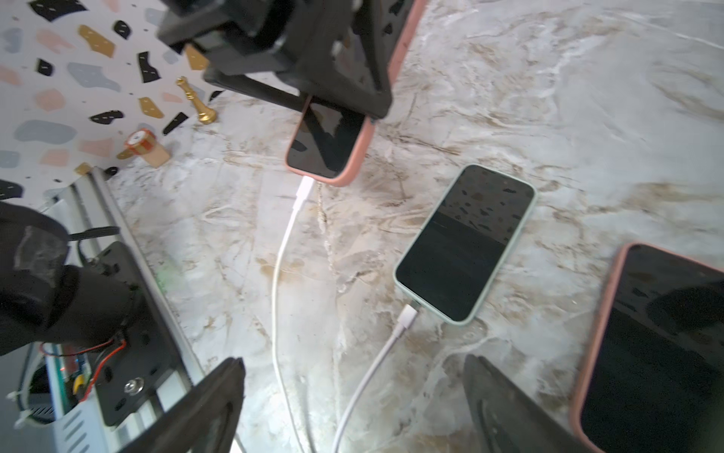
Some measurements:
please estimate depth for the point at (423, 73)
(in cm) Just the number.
37.5
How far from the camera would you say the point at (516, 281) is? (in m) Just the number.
0.214
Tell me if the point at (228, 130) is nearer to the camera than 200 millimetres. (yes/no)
No
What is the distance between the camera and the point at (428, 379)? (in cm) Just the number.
19.3
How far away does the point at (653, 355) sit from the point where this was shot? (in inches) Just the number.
6.5
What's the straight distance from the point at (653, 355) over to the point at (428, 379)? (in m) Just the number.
0.145
